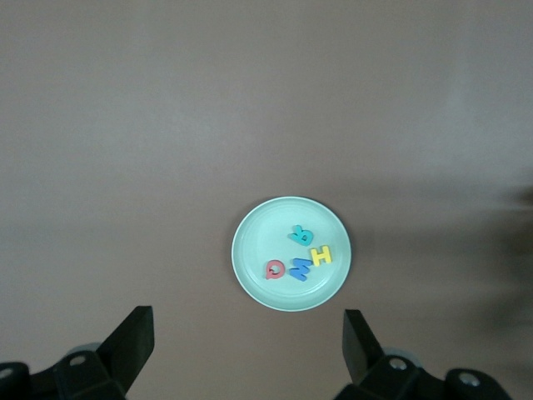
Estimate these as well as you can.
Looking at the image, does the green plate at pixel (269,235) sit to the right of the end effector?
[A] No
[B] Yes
B
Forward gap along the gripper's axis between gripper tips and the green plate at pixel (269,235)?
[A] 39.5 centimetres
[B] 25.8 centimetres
A
